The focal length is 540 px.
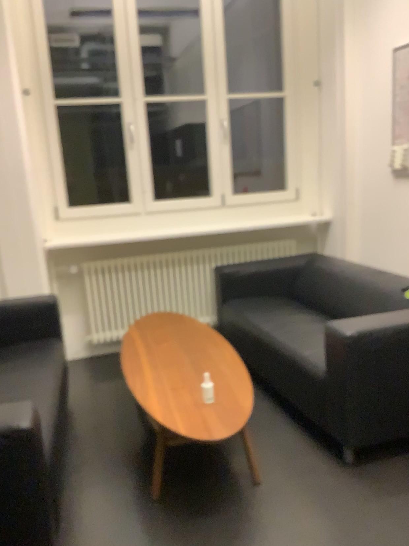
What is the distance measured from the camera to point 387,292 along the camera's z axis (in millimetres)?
2955

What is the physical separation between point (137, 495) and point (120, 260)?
1955 mm

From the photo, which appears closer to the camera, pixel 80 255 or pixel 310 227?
pixel 80 255

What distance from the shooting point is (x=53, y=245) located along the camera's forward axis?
3663 millimetres

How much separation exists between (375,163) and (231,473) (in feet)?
6.95

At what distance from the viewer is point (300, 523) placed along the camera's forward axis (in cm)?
202

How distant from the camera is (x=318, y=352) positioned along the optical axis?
8.47 ft

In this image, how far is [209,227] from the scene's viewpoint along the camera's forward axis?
13.2 feet

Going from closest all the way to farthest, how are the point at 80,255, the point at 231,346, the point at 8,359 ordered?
the point at 8,359
the point at 231,346
the point at 80,255

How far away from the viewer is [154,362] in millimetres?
2707

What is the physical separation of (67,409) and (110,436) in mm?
412

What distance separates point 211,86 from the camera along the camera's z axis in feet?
13.0

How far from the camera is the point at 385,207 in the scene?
10.9 ft

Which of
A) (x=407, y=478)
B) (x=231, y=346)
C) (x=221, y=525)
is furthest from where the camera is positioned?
(x=231, y=346)

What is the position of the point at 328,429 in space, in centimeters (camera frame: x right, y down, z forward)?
(57, 72, 244)

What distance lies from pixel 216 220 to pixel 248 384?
200 cm

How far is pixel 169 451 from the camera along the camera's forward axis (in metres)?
2.57

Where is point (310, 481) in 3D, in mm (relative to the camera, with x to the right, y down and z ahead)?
(457, 894, 2280)

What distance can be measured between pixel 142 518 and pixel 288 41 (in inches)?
140

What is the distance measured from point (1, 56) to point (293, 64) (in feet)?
7.06

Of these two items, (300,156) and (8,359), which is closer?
(8,359)

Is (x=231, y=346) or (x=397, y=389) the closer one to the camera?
(x=397, y=389)

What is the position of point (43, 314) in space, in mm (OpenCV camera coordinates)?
(-930, 241, 3104)
